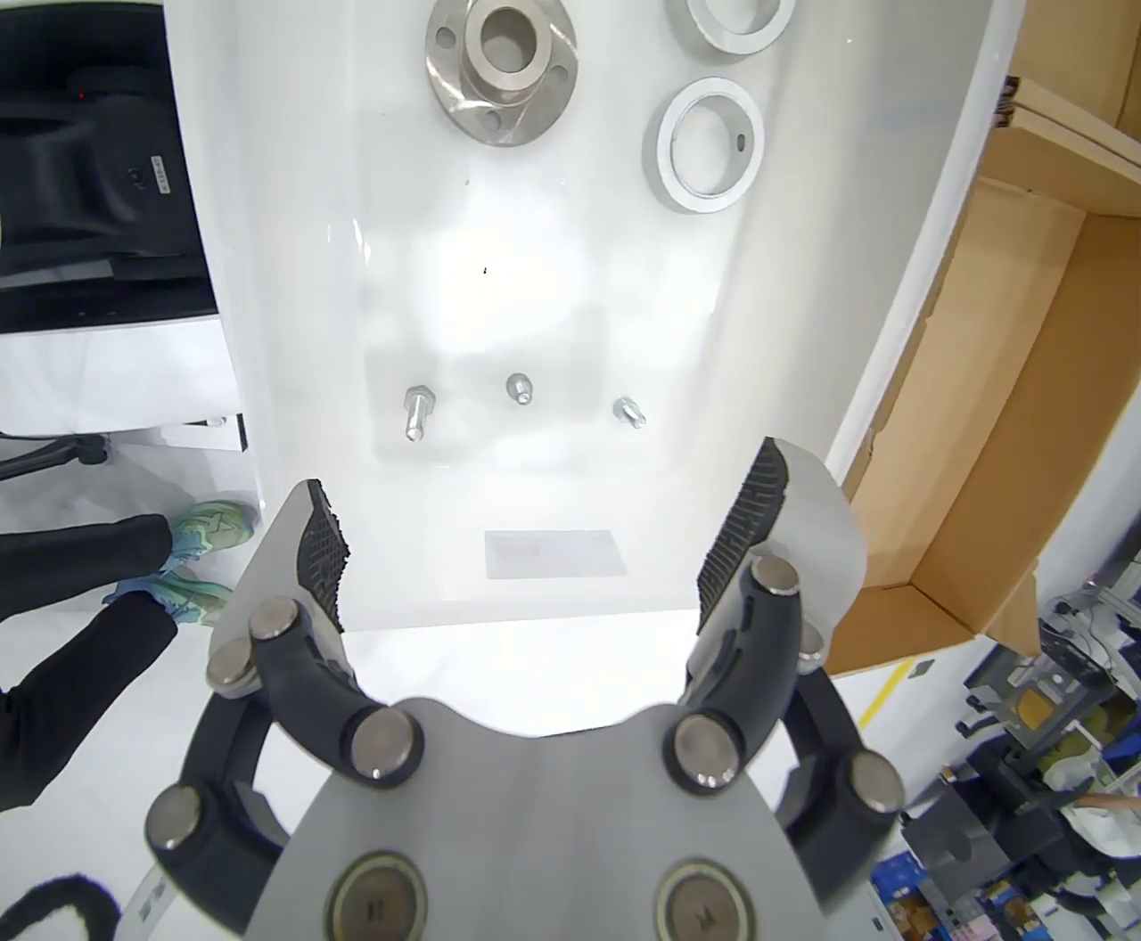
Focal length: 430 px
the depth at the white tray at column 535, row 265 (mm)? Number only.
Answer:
192
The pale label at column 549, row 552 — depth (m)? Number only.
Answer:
0.188
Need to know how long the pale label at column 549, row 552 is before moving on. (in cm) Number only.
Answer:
6.1
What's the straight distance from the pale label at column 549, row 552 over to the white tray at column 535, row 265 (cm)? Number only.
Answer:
12.9
